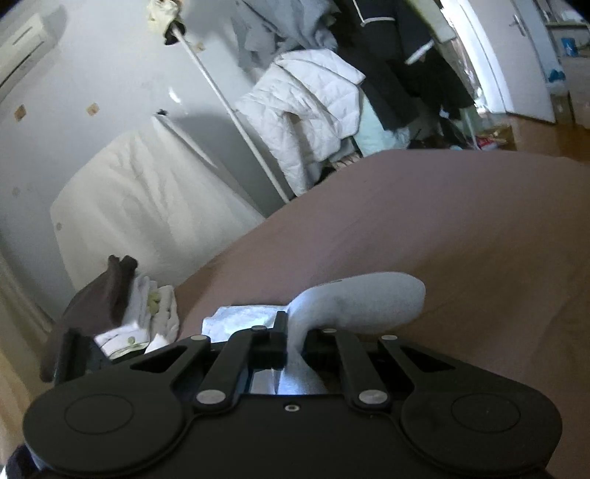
closer to camera: the spot at pixel (340, 64) or the spot at pixel (519, 266)? Format: JSON -> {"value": "spot at pixel (519, 266)"}
please estimate depth for the spot at pixel (416, 219)
Use centimetres. Format: JSON -> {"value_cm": 47.1}
Find the distance between the spot at pixel (107, 230) and the camera. Use centimetres. Format: JSON -> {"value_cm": 82.0}
How far does the camera sit from the spot at pixel (275, 177) in centimetres? Format: JSON -> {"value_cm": 116.7}
